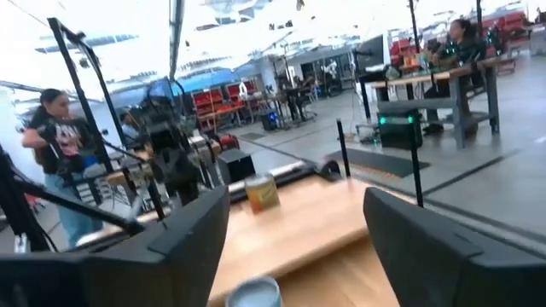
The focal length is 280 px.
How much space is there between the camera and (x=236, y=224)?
0.550 meters

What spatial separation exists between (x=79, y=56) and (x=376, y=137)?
4100mm

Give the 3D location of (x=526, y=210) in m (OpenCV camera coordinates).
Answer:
(1.600, 0.358, 1.729)

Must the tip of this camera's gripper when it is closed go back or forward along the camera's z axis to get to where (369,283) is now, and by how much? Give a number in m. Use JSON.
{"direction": "forward", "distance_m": 0.265}

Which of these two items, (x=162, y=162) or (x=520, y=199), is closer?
(x=162, y=162)

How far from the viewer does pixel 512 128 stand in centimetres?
312.6

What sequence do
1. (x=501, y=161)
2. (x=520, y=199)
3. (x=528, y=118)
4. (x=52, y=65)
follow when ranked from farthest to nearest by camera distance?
(x=52, y=65), (x=528, y=118), (x=501, y=161), (x=520, y=199)

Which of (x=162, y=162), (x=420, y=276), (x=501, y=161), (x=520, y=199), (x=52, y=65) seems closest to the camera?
(x=420, y=276)

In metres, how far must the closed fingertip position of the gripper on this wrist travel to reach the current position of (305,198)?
0.489

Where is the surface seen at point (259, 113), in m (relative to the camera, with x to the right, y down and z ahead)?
(-0.229, -0.690, 4.849)

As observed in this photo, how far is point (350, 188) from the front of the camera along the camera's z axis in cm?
57.5

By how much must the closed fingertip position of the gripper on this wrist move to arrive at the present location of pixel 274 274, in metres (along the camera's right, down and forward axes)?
(-0.009, 0.149, 0.273)

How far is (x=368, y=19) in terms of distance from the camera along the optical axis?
181.21 inches

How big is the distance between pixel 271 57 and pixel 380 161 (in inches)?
99.82

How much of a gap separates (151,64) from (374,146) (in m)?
3.546

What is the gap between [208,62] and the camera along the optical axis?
14.695 ft

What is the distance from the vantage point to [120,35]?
3916 mm

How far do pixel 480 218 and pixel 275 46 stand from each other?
12.574ft

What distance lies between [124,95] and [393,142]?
4047 mm

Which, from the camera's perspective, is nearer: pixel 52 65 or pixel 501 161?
pixel 501 161

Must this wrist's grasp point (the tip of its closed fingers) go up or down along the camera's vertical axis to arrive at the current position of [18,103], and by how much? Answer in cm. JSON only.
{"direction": "up", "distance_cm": 56.3}

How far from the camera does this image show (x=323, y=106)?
4.913m

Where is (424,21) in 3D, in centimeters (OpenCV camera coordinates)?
(208.1, -180.9, 377.0)

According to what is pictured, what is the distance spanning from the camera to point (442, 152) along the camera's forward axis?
3098mm

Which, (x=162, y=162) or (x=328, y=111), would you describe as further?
(x=328, y=111)

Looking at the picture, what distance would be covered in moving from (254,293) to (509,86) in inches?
242.40

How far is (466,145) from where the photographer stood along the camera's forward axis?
10.170ft
